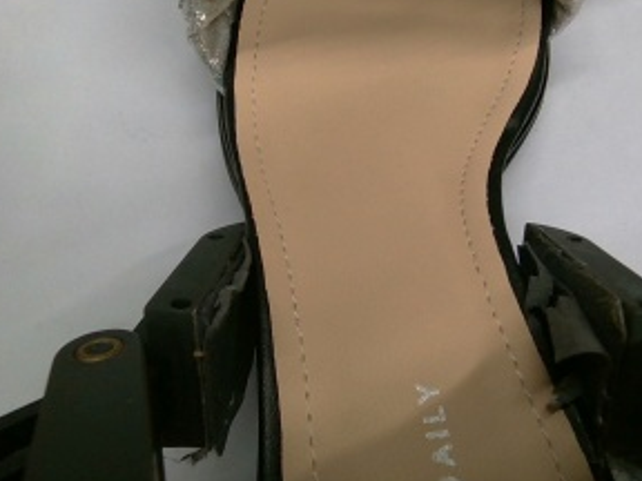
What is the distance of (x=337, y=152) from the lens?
105 mm

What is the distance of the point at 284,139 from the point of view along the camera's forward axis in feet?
0.351

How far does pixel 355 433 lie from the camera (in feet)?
0.231

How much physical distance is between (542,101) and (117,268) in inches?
4.65

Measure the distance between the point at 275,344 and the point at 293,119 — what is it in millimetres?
57

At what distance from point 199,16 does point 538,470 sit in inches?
4.32

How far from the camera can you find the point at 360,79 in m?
0.115

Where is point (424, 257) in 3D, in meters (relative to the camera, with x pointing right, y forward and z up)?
(0.019, 0.089, -0.003)

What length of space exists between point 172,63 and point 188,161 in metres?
0.029

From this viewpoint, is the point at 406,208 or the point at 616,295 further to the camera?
the point at 406,208

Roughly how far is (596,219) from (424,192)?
0.193ft

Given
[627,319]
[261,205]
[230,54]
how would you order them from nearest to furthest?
[627,319] < [261,205] < [230,54]

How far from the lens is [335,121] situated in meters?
0.109

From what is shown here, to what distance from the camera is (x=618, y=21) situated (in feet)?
0.466

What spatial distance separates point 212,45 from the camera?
11.4 centimetres

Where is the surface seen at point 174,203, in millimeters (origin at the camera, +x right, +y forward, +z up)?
(-36, 123, 9)

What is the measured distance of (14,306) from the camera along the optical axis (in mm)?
116

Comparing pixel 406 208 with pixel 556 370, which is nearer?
pixel 556 370

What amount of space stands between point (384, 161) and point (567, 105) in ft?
0.222

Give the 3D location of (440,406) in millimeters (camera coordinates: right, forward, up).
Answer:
(18, 72, -25)

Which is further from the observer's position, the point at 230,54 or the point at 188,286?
the point at 230,54

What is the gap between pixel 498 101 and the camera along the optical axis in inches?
4.51

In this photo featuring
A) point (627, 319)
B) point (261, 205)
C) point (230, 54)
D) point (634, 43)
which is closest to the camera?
point (627, 319)
